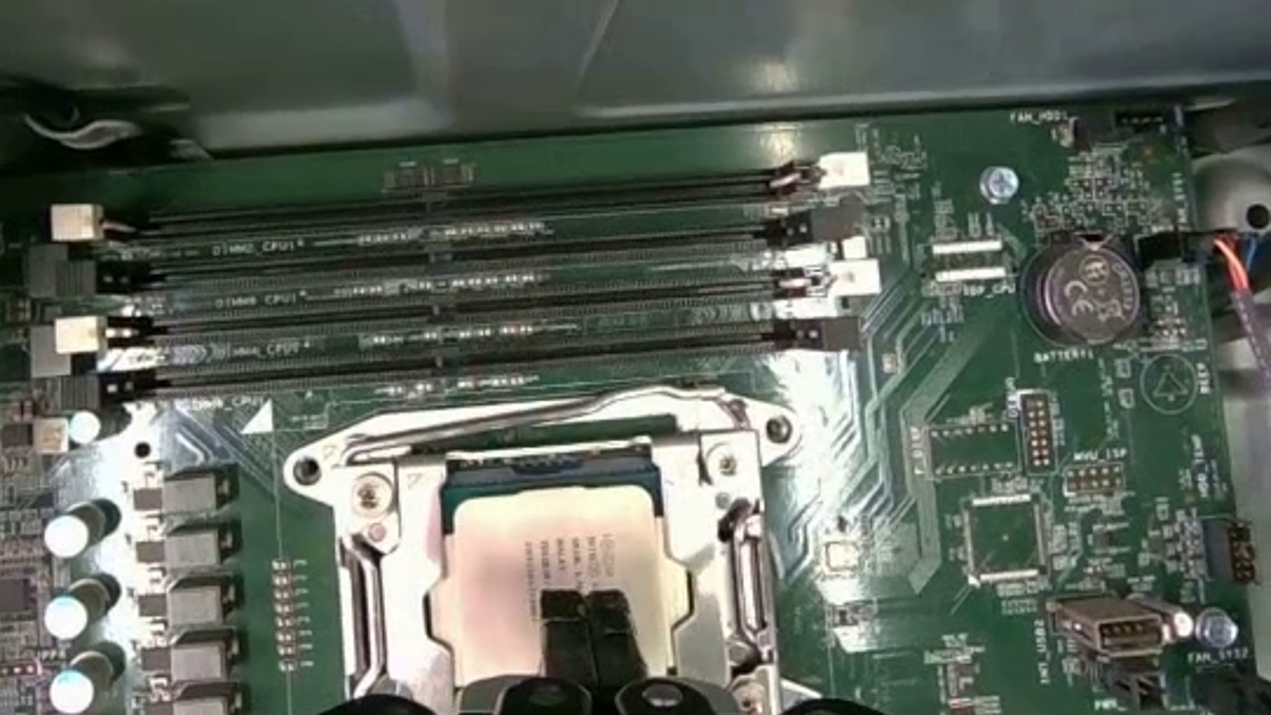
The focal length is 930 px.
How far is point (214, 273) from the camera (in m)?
0.183
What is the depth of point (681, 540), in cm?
17.8
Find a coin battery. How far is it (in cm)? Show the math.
Pixel: (1077, 294)
Edges: (1021, 289), (1140, 289)
Size in pixels = 1140 - 1021 = 119 px
Physical size ≈ 2.3 cm
Depth = focal length * physical size / size in pixels = 930 * 2.3 / 119 = 18.0 cm
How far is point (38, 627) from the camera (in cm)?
17.8
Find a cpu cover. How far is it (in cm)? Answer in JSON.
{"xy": [385, 505], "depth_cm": 17.7}
